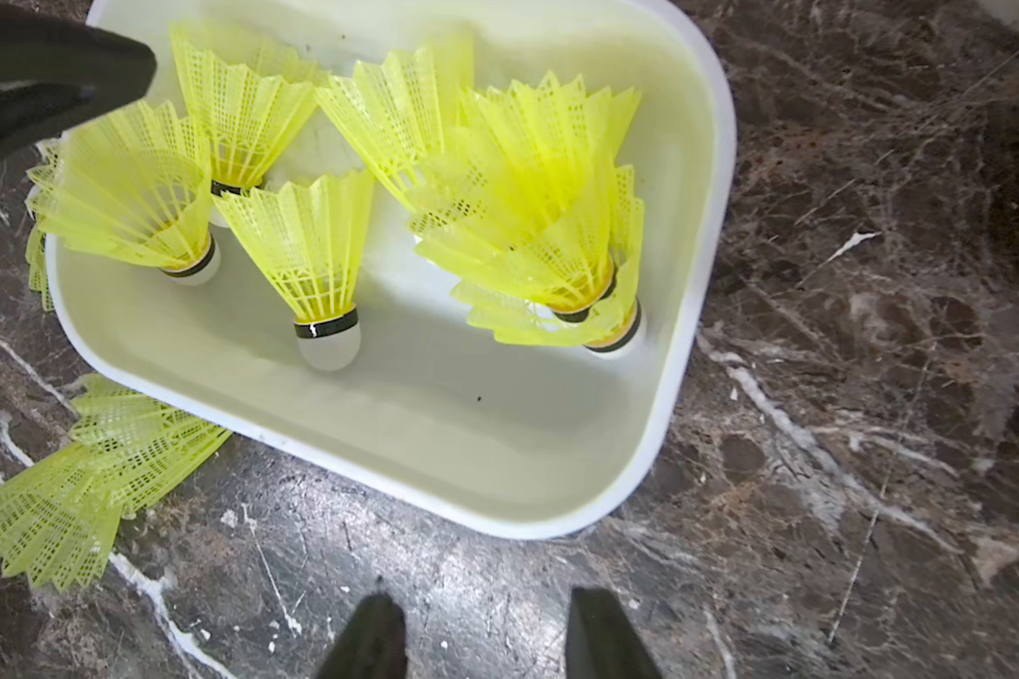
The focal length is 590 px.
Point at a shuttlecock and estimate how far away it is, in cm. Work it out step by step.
Pixel: (300, 231)
Opposite edges: (296, 183), (334, 370)
Span in pixels = √((334 − 296)² + (370 − 183)²) = 191 px
True span ≈ 7.8 cm
Distance = focal length × true span / span in pixels = 590 × 7.8 / 191 = 24.1 cm
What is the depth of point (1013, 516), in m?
0.201
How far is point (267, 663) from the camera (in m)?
0.284
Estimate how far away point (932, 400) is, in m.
0.207
